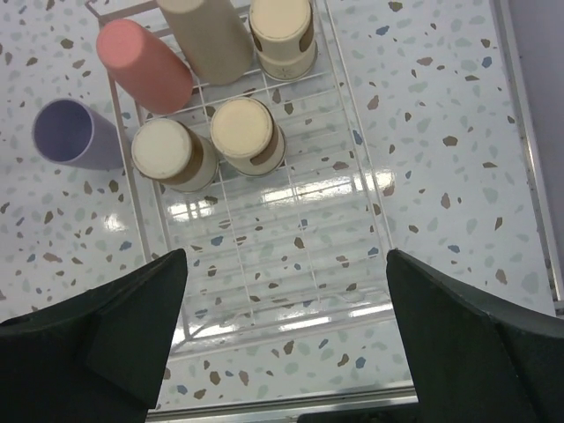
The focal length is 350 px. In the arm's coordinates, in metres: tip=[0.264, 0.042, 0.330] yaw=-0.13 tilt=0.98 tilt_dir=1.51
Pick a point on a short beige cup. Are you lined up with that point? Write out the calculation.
Short beige cup: at (248, 136)
Spot straight below the gripper: (314, 253)
Gap right in the picture ≈ -0.061 m
Gap up in the picture ≈ 0.118 m
Picture right, in the arm's axes = (cos(yaw), sin(yaw)) = (cos(-0.13), sin(-0.13)) = (0.992, -0.130)
Picture up, in the arm's axes = (-sin(yaw), cos(yaw)) = (0.130, 0.992)
Move = gap right × picture right + gap up × picture up = -0.061 × (0.992, -0.130) + 0.118 × (0.130, 0.992) = (-0.045, 0.125) m
Target = tip + move = (0.264, 0.042) + (-0.045, 0.125) = (0.219, 0.167) m
Distance to move = √((-0.045)² + 0.125²) = 0.133 m
Lined up (within 0.02 m)? 0.133 ≥ 0.02, so no
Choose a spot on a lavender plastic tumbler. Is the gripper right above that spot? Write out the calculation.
Lavender plastic tumbler: at (71, 134)
Spot straight below the gripper: (314, 253)
Gap right in the picture ≈ -0.306 m
Gap up in the picture ≈ 0.152 m
Picture right, in the arm's axes = (cos(yaw), sin(yaw)) = (cos(-0.13), sin(-0.13)) = (0.992, -0.130)
Picture up, in the arm's axes = (-sin(yaw), cos(yaw)) = (0.130, 0.992)
Move = gap right × picture right + gap up × picture up = -0.306 × (0.992, -0.130) + 0.152 × (0.130, 0.992) = (-0.284, 0.191) m
Target = tip + move = (0.264, 0.042) + (-0.284, 0.191) = (-0.020, 0.233) m
Distance to move = √((-0.284)² + 0.191²) = 0.342 m
Lined up (within 0.02 m)? 0.342 ≥ 0.02, so no
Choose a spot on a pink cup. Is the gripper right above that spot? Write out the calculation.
Pink cup: at (142, 63)
Spot straight below the gripper: (314, 253)
Gap right in the picture ≈ -0.169 m
Gap up in the picture ≈ 0.194 m
Picture right, in the arm's axes = (cos(yaw), sin(yaw)) = (cos(-0.13), sin(-0.13)) = (0.992, -0.130)
Picture up, in the arm's axes = (-sin(yaw), cos(yaw)) = (0.130, 0.992)
Move = gap right × picture right + gap up × picture up = -0.169 × (0.992, -0.130) + 0.194 × (0.130, 0.992) = (-0.142, 0.214) m
Target = tip + move = (0.264, 0.042) + (-0.142, 0.214) = (0.122, 0.256) m
Distance to move = √((-0.142)² + 0.214²) = 0.257 m
Lined up (within 0.02 m)? 0.257 ≥ 0.02, so no
